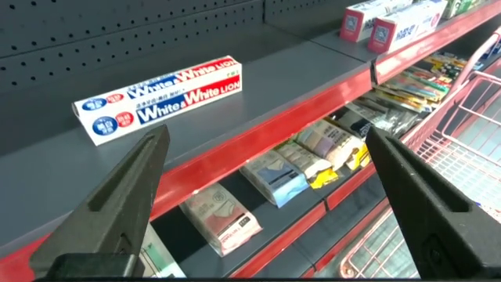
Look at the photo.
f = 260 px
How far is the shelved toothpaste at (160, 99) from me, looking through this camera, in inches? 11.7 in.
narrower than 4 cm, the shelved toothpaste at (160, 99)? No.
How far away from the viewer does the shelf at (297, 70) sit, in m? 0.405 m.
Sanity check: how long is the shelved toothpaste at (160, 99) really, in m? 0.198 m.
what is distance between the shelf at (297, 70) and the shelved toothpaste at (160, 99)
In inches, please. 8.6 in.
